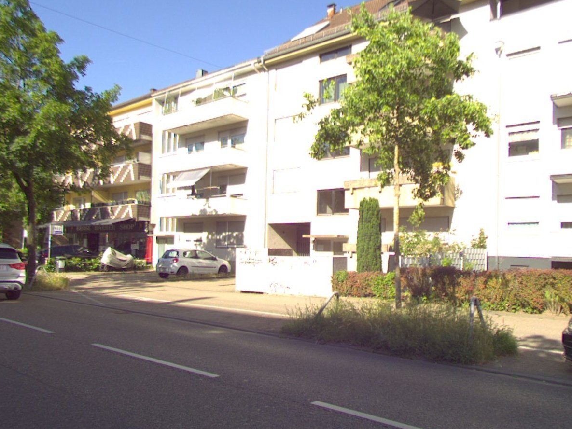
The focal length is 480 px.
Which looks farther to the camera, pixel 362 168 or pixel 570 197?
pixel 362 168

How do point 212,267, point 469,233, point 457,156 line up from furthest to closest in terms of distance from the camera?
point 212,267
point 469,233
point 457,156

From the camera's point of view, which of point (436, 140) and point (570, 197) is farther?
point (570, 197)

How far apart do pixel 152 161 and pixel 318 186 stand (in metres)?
14.5

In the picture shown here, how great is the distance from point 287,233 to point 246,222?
2411 millimetres

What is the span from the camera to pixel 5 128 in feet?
61.0

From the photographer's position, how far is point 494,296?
11.1 m

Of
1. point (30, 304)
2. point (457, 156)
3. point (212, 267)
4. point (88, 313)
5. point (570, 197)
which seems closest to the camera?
point (457, 156)

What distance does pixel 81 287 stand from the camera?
2094 centimetres

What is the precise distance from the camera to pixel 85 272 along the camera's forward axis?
1187 inches

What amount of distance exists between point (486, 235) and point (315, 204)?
874 centimetres

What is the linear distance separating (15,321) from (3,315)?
1115mm

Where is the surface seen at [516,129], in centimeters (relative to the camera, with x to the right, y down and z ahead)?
(884, -316, 1828)

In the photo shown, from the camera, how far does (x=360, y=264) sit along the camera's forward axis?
1704 cm

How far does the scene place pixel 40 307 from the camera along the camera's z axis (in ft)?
45.5

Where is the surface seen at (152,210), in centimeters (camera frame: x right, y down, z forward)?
(-918, -25, 3359)

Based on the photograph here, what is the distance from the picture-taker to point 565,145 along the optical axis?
709 inches

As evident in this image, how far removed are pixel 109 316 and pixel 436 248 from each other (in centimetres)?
998

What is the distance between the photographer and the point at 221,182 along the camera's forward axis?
29.5 m

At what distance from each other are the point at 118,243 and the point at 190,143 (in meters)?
16.6

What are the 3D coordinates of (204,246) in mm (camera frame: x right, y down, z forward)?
(-5017, 1924, 30037)

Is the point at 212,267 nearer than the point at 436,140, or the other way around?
the point at 436,140

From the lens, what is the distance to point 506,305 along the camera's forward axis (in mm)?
11123
